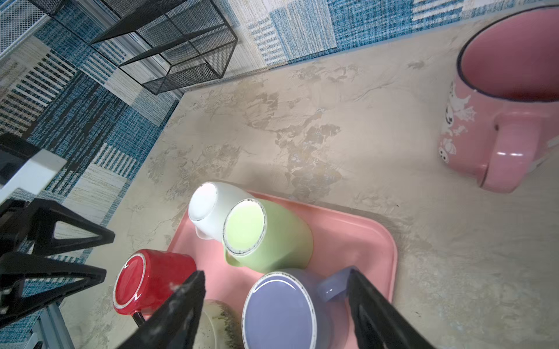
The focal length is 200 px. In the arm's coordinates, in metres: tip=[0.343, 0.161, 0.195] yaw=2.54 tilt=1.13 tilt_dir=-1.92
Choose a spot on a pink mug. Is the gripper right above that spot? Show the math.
Pink mug: pixel (498, 105)
Spot straight below the gripper: (331, 296)
Gap right in the picture: about 0.149 m
Gap up in the picture: about 0.101 m
Picture right, in the arm's axes = (cos(yaw), sin(yaw)) = (cos(2.54), sin(2.54)) = (-0.824, 0.566)
Picture up, in the arm's axes = (-sin(yaw), cos(yaw)) = (-0.566, -0.824)
Move = gap right * picture right + gap up * picture up = 0.149 * (-0.824, 0.566) + 0.101 * (-0.566, -0.824) = (-0.180, 0.001) m
New position = tip + move = (0.343, 0.161) + (-0.180, 0.001) = (0.163, 0.162) m
Distance to move = sqrt((-0.180)^2 + 0.001^2) = 0.180 m
Lined up (within 0.02 m)? 0.180 >= 0.02, so no
